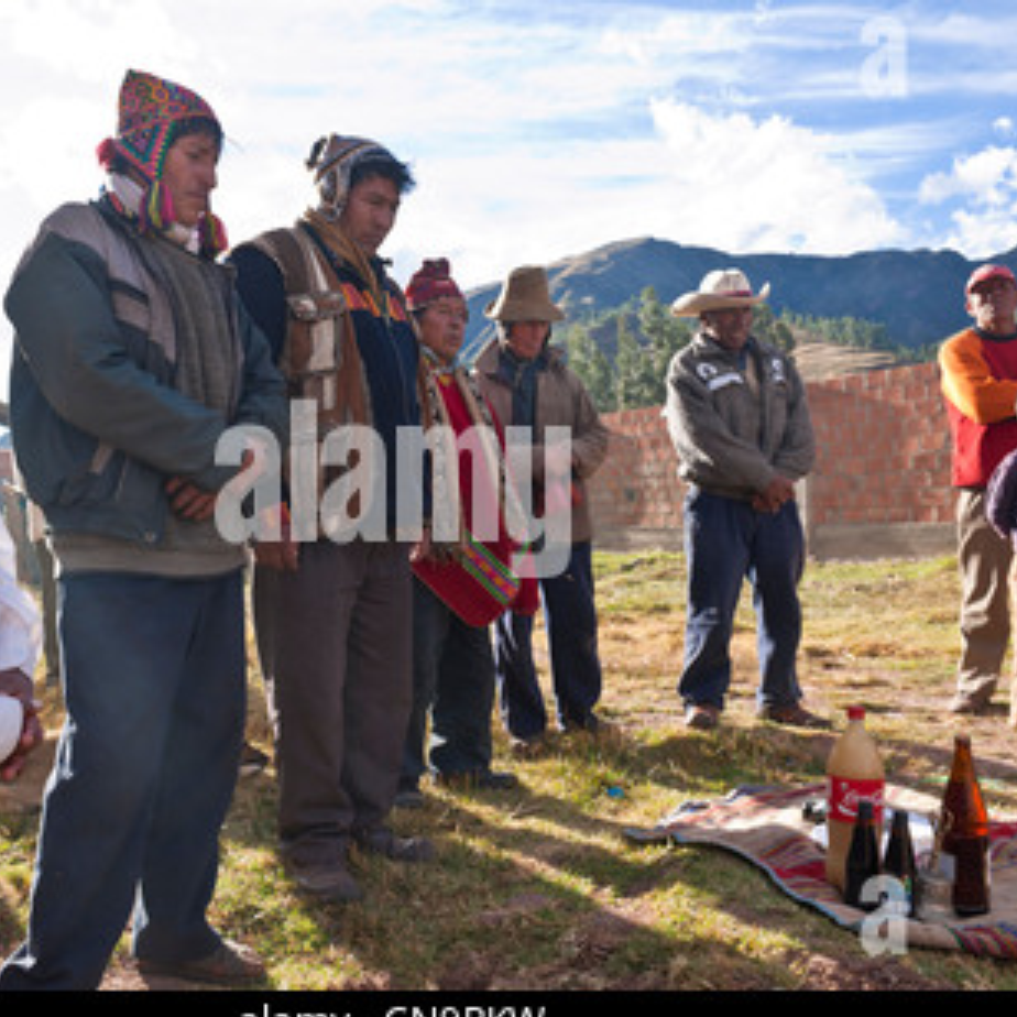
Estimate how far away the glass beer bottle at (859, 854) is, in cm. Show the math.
Endpoints: (871, 801), (858, 908)
Physical size ≈ 34.2 cm
Size in the image = √((871 − 858)² + (908 − 801)²) = 108 px
Focal length ≈ 1030 px
Depth = focal length × physical size / size in the image = 1030 × 34.2 / 108 = 326.2 cm
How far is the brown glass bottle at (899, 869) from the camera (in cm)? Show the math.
Endpoints: (893, 809), (912, 916)
Physical size ≈ 34.3 cm
Size in the image = √((912 − 893)² + (916 − 809)²) = 109 px
Depth = focal length × physical size / size in the image = 1030 × 34.3 / 109 = 324.1 cm
